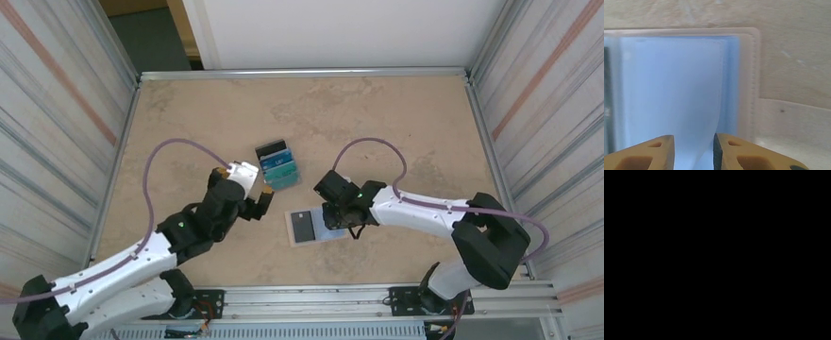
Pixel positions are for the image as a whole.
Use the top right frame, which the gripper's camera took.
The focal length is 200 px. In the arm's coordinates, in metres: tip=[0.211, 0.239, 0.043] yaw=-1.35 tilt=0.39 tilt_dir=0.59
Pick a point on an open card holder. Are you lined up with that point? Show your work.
Open card holder: at (686, 79)
Where the gripper would land: (702, 123)
Offset right in the picture ≈ -0.009 m
Offset up in the picture ≈ 0.028 m
Picture right, in the arm's axes = (cos(yaw), sin(yaw)) = (cos(-1.35), sin(-1.35)) = (0.219, -0.976)
Picture up, in the arm's axes = (-sin(yaw), cos(yaw)) = (0.976, 0.219)
Move = offset right * picture right + offset up * picture up = -0.009 * (0.219, -0.976) + 0.028 * (0.976, 0.219) = (0.025, 0.015) m
New position = tip + move = (0.211, 0.239) + (0.025, 0.015) = (0.236, 0.254) m
Distance to move = sqrt(0.025^2 + 0.015^2) = 0.029 m
Lined up (within 0.02 m)? 0.029 >= 0.02, so no
